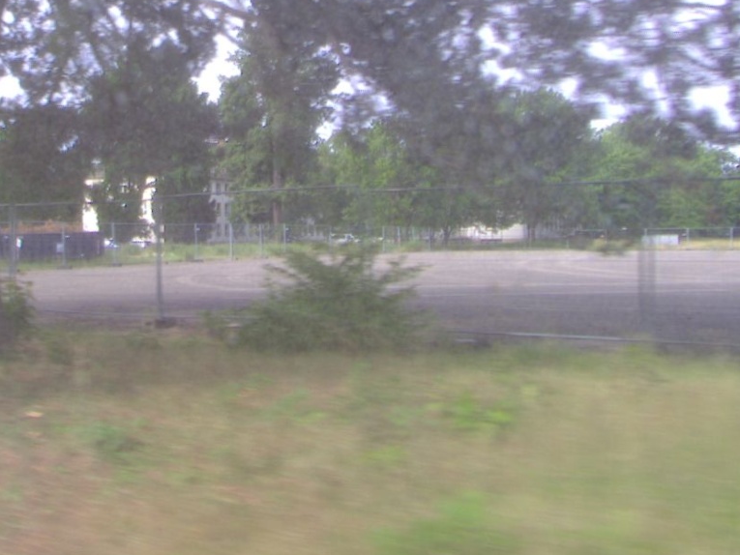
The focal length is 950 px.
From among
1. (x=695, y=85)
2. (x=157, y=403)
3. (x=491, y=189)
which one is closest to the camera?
(x=157, y=403)

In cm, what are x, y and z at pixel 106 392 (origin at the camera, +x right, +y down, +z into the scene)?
(-188, 79, 659)

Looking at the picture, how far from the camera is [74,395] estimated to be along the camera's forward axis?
248 inches

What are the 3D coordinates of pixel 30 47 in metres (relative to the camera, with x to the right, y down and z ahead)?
(-6.28, -4.10, 16.75)

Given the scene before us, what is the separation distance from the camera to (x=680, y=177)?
8.58 m

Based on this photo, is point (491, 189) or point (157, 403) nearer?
point (157, 403)

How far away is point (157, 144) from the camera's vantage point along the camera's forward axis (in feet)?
47.0

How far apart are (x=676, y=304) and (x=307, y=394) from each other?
14.8m

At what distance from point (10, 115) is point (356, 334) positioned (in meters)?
7.49

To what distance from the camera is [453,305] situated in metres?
19.6

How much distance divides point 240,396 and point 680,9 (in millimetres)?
4939

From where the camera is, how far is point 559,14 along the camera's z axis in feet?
28.7

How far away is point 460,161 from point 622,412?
4.97 m

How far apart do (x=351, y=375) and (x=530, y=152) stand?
3.67 metres

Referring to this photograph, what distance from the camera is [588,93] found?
30.8 feet

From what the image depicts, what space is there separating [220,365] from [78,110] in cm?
1083

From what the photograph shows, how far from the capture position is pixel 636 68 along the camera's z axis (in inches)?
341

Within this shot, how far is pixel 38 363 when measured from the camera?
8042 millimetres

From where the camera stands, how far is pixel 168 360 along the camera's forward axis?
880 cm

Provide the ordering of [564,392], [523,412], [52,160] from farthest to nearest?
[52,160]
[564,392]
[523,412]

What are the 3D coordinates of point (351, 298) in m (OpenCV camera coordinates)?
(-0.25, 0.23, 11.45)

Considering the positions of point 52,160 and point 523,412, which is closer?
point 523,412
